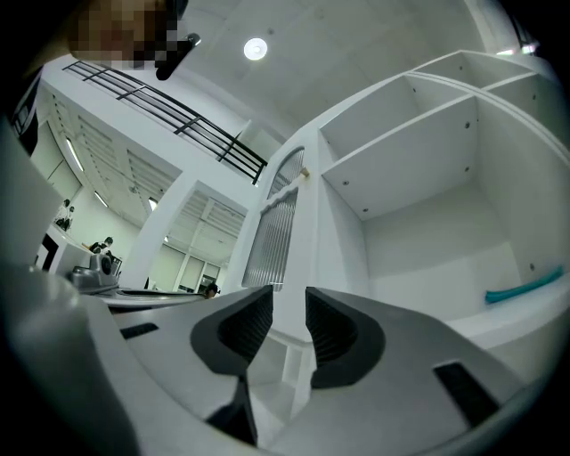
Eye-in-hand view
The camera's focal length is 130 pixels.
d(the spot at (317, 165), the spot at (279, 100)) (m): 4.54
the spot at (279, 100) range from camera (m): 3.15
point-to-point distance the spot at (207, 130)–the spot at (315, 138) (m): 2.85
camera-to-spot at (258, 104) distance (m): 3.18
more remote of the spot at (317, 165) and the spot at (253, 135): spot at (253, 135)
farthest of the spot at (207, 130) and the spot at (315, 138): spot at (207, 130)
